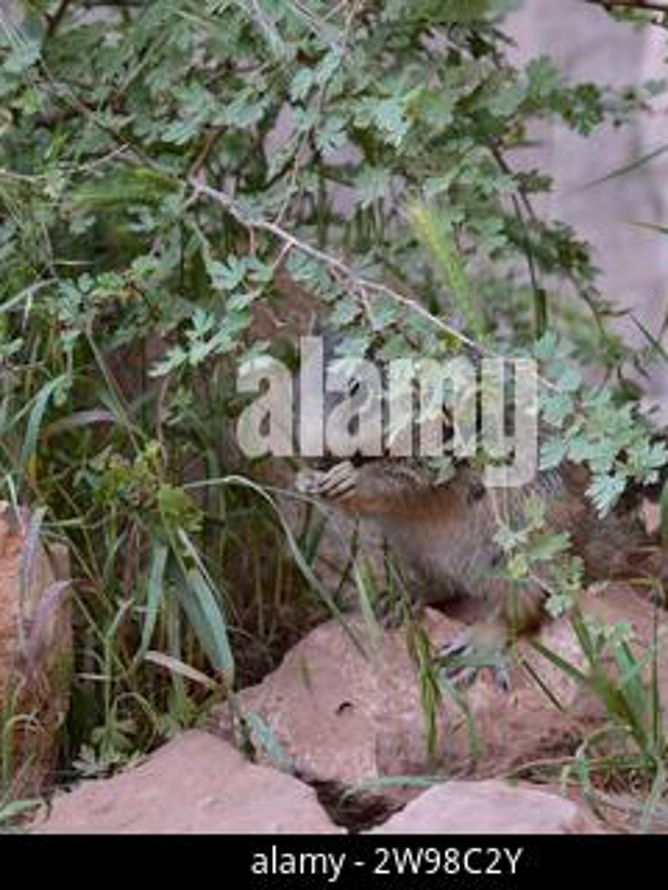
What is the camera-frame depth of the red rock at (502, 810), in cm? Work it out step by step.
Edges: (371, 829), (606, 829)
Actual span across the view ≈ 39.0 cm
Apparent span = 606 − 371 = 235 px
Focal length ≈ 2120 px
Depth = focal length × actual span / apparent span = 2120 × 39.0 / 235 = 351.8 cm
